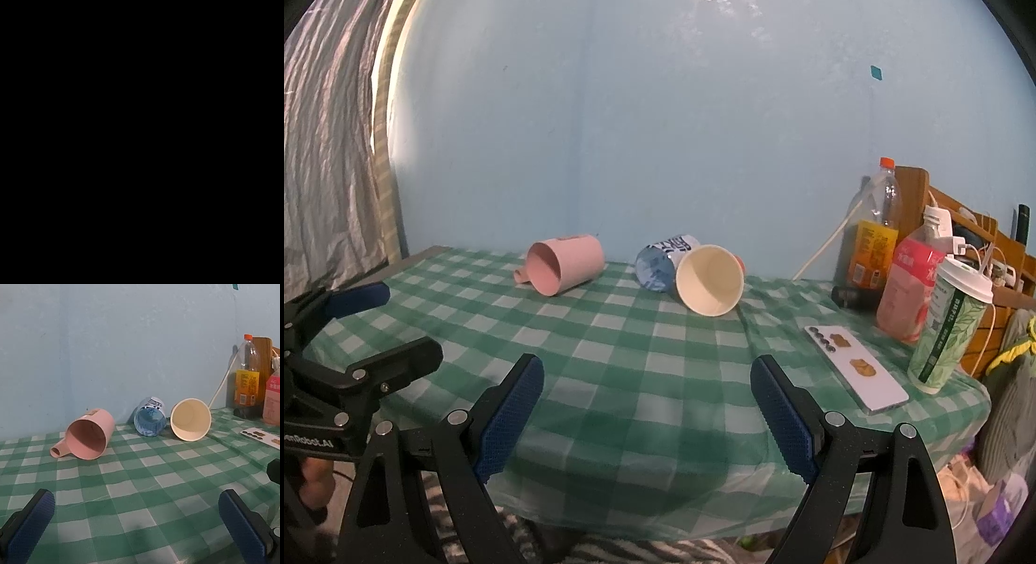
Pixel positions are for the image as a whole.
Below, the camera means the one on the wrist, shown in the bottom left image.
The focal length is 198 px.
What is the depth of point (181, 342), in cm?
51.4
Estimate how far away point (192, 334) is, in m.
0.519
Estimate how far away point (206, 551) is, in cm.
15.7
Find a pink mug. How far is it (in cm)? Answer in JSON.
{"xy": [88, 439], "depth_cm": 38.2}
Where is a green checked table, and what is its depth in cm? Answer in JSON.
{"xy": [123, 489], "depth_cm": 25.7}
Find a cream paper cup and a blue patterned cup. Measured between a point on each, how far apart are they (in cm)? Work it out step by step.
Cream paper cup: at (190, 419), depth ≈ 42.9 cm
Blue patterned cup: at (149, 421), depth ≈ 42.9 cm
Difference across the image ≈ 9.2 cm
Depth difference = 42.9 - 42.9 = 0.0 cm
Total distance = √(difference across the image² + depth difference²) = √(9.2² + 0.0²) = 9.2 cm
